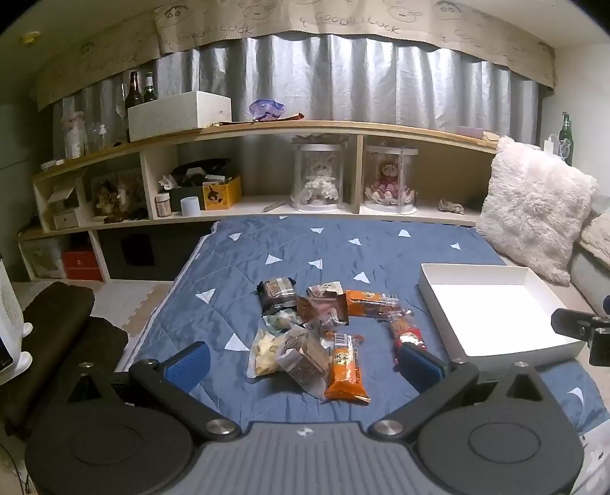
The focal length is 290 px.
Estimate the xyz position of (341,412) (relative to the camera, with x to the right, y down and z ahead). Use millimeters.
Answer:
(47, 173, 334)

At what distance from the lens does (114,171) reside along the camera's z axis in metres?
1.006

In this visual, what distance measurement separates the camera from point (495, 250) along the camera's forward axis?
2.413 ft

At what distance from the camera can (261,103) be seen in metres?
0.751

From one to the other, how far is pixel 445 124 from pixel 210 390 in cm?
120.9

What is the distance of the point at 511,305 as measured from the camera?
0.515 meters

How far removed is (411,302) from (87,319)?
0.760 m

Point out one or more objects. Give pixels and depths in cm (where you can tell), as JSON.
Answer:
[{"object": "red packet", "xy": [408, 335]}, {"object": "blue bedspread", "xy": [266, 248], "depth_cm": 69.0}, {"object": "white empty box", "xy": [492, 308], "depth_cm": 50.8}, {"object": "orange packet", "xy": [346, 367], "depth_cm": 36.9}, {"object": "white appliance", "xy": [9, 327]}]

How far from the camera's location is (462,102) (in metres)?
0.900

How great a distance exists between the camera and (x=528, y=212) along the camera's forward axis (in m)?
0.612

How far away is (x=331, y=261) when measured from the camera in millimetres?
650

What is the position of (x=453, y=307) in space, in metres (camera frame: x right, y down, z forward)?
(0.305, 0.060, 0.524)

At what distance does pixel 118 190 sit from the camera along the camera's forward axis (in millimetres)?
902

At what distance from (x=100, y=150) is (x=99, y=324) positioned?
25.10 inches

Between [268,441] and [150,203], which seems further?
[150,203]

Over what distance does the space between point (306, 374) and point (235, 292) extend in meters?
0.249

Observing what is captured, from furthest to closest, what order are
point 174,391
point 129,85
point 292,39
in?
point 292,39
point 129,85
point 174,391

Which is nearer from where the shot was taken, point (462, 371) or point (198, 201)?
point (462, 371)
